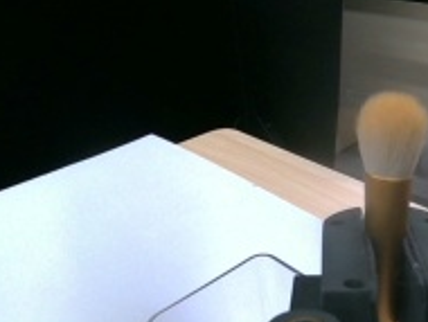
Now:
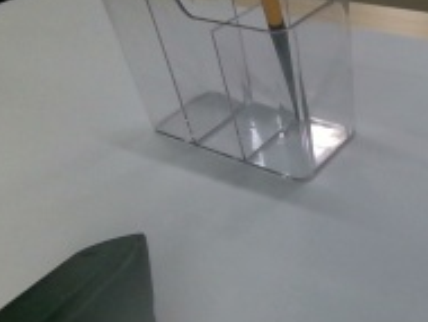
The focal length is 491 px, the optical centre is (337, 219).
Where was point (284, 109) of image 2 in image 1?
out of view
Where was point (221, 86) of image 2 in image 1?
out of view
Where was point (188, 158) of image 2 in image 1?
out of view
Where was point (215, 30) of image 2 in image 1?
out of view
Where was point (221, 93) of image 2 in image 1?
out of view
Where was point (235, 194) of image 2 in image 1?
out of view
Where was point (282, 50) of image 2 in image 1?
out of view
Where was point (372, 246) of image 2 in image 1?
out of view
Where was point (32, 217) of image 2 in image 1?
out of view
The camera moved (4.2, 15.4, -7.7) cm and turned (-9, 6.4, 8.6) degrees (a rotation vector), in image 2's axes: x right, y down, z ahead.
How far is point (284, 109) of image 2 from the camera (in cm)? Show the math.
Same point in image 1: out of view, so can't triangulate
Depth by eye ~ 23.9 cm
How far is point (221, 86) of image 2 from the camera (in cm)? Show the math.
Same point in image 1: out of view, so can't triangulate
Depth by eye ~ 25.2 cm
